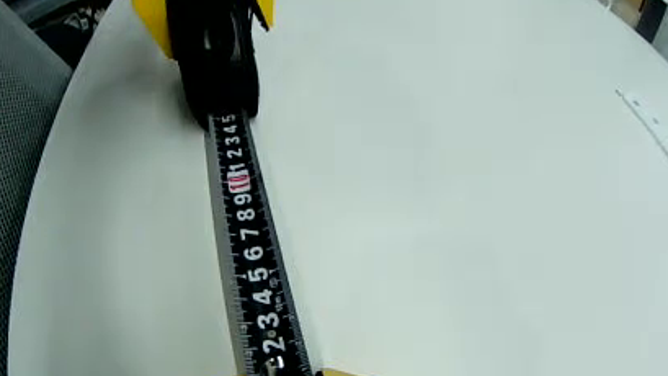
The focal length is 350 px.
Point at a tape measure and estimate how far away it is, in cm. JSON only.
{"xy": [262, 314], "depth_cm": 13.1}
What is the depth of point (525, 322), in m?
0.132
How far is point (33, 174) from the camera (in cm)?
22.3
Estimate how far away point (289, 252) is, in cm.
15.8
